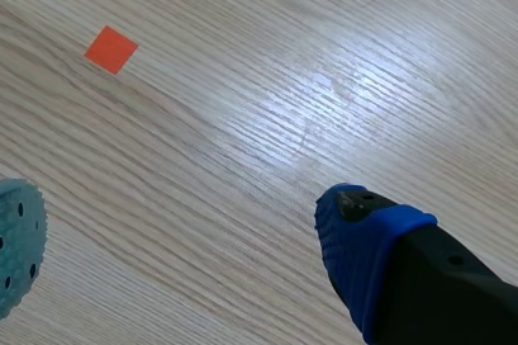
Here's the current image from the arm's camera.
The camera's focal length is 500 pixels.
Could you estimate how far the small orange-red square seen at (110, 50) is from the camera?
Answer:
About 25.4 cm
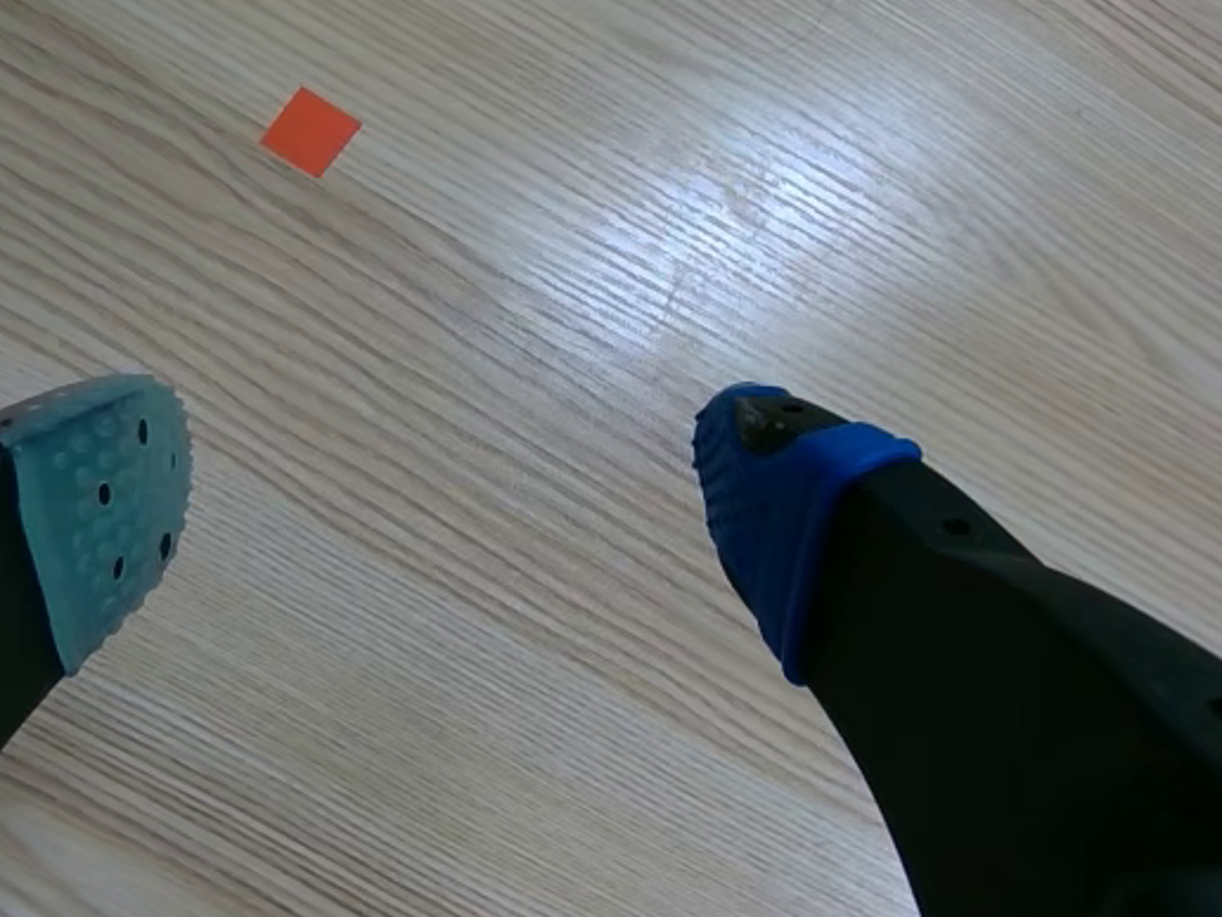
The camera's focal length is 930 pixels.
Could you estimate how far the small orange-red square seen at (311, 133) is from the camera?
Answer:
About 25.4 cm
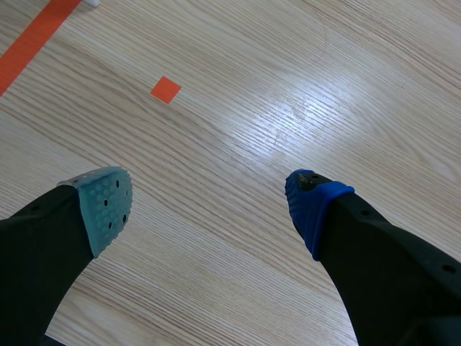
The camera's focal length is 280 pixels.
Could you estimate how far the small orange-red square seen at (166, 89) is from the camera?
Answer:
About 25.2 cm
